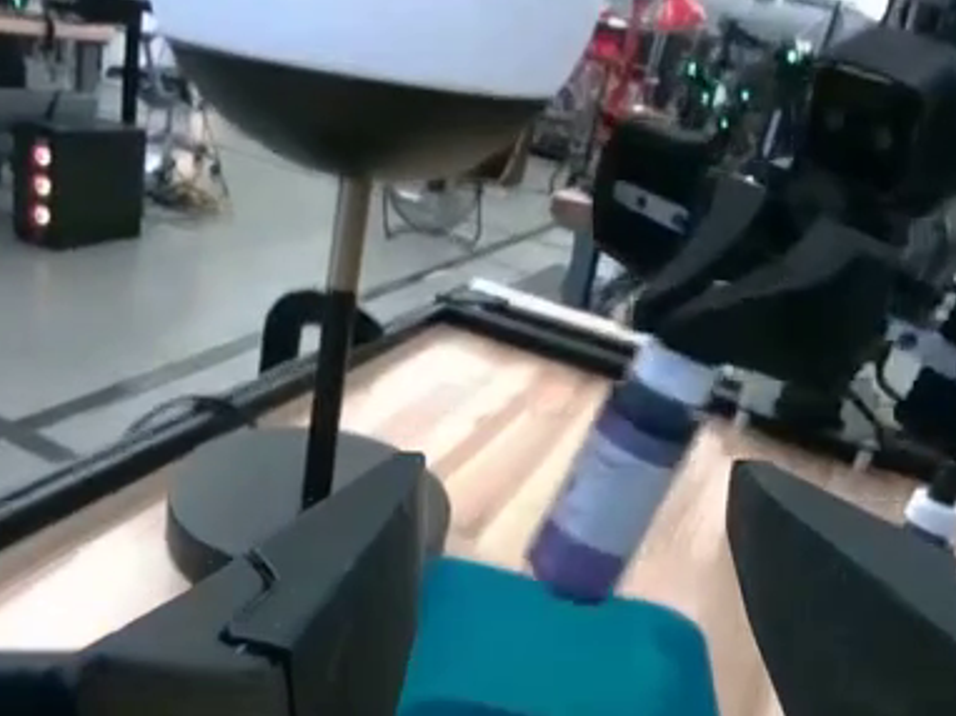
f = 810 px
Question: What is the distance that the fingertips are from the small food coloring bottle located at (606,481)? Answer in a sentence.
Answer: The gap between the jaw tips and the small food coloring bottle located at (606,481) is about 6.6 inches.

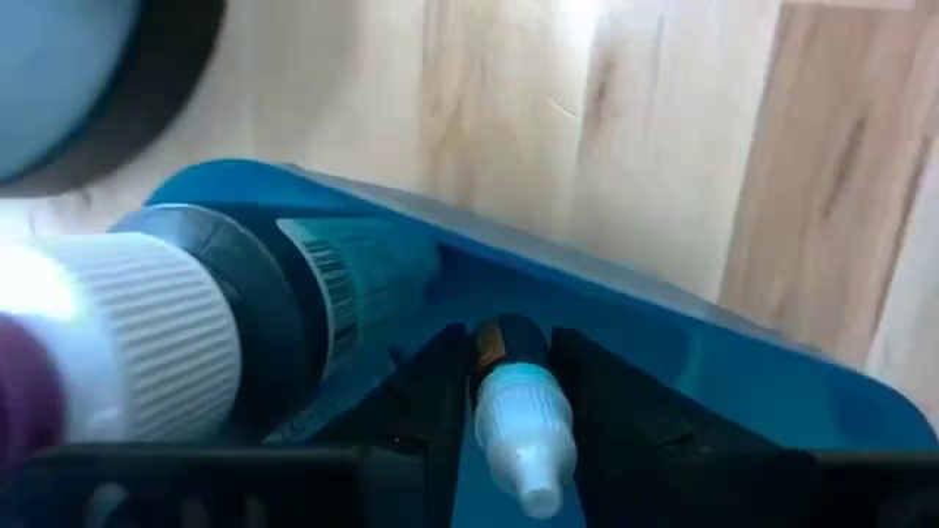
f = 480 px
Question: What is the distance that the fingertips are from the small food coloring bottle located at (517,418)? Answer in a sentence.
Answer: The gap between the jaw tips and the small food coloring bottle located at (517,418) is about 1.4 inches.

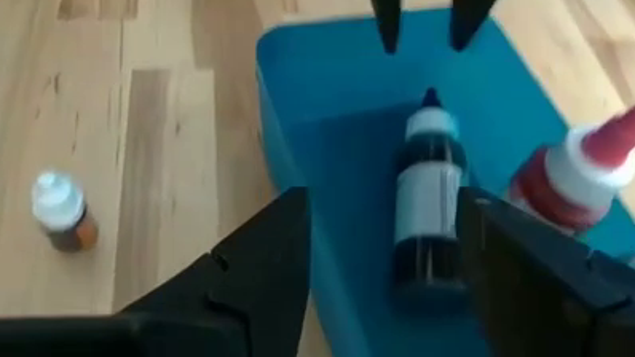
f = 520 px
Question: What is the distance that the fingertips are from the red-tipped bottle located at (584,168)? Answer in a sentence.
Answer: The gap between the jaw tips and the red-tipped bottle located at (584,168) is about 4.3 inches.

